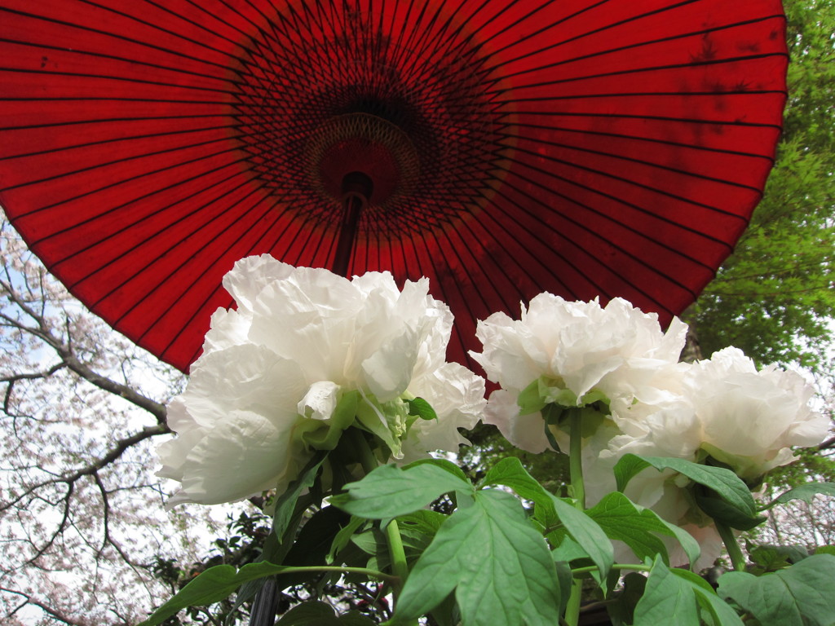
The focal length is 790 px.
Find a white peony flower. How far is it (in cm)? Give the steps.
Location: (311, 380)
Opposite edges: (159, 450), (449, 332)
Size in pixels = √((449 − 159)² + (450 − 332)²) = 313 px
True size ≈ 18.3 cm
Depth = focal length × true size / size in pixels = 790 × 18.3 / 313 = 46.2 cm
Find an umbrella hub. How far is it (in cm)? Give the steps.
Location: (362, 157)
Opposite edges: (307, 145), (419, 171)
Size in pixels = √((419 − 307)² + (171 − 145)²) = 115 px
True size ≈ 16.7 cm
Depth = focal length × true size / size in pixels = 790 × 16.7 / 115 = 114.7 cm
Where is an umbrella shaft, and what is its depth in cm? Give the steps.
Location: (351, 217)
Opposite edges: (339, 275), (360, 172)
Size in pixels = √((360 − 339)² + (275 − 172)²) = 105 px
True size ≈ 15.1 cm
Depth = focal length × true size / size in pixels = 790 × 15.1 / 105 = 113.6 cm
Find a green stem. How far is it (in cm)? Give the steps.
Location: (391, 526)
Opposite edges: (356, 428), (398, 593)
Size in pixels = √((398 − 356)² + (593 − 428)²) = 170 px
True size ≈ 9.4 cm
Depth = focal length × true size / size in pixels = 790 × 9.4 / 170 = 43.7 cm
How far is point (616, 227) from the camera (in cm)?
114.8
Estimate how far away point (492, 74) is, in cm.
106.1
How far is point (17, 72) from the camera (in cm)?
103.0
